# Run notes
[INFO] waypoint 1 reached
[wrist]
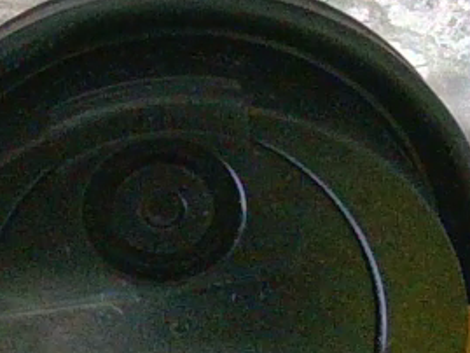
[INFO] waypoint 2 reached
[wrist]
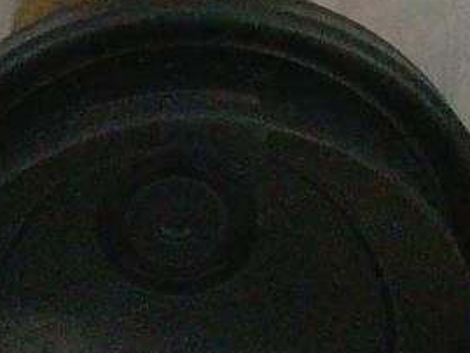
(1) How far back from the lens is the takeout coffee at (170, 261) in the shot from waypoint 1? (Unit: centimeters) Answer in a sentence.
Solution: The takeout coffee at (170, 261) in the shot from waypoint 1 appears at a camera distance of 8.3 cm.
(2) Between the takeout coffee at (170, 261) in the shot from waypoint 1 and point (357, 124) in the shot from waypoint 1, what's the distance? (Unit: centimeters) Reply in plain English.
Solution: Straight-line distance, the takeout coffee at (170, 261) in the shot from waypoint 1 to point (357, 124) in the shot from waypoint 1: 2.7 cm.
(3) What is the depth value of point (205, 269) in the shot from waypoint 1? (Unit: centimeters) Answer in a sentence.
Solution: The camera sees point (205, 269) in the shot from waypoint 1 at a depth of 8.2 cm.
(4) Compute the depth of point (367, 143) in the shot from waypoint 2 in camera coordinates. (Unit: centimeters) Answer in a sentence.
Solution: From the look of it, point (367, 143) in the shot from waypoint 2 is 7.7 cm from the camera.
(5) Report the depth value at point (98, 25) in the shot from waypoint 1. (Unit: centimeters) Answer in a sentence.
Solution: Measured from the camera, point (98, 25) in the shot from waypoint 1 is 7.8 cm away.
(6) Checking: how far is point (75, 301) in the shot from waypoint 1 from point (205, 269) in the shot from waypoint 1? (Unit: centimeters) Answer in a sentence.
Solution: The estimated distance from point (205, 269) in the shot from waypoint 1 to point (75, 301) in the shot from waypoint 1 is 1.6 cm.
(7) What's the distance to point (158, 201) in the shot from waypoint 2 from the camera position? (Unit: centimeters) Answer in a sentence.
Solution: The distance between the lens and point (158, 201) in the shot from waypoint 2 is 7.5 cm.
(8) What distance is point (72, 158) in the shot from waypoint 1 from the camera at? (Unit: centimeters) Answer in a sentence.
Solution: Seen from the camera, point (72, 158) in the shot from waypoint 1 lies at a depth of 7.4 cm.
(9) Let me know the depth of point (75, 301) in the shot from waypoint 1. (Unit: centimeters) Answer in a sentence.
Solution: Along the camera's viewing axis, point (75, 301) in the shot from waypoint 1 is 8.2 cm out.
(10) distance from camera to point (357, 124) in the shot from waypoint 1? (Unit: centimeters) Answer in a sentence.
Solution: Point (357, 124) in the shot from waypoint 1 appears at a camera distance of 8.0 cm.
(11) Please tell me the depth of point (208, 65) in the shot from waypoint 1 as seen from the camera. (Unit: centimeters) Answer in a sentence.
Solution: The camera sees point (208, 65) in the shot from waypoint 1 at a depth of 7.8 cm.
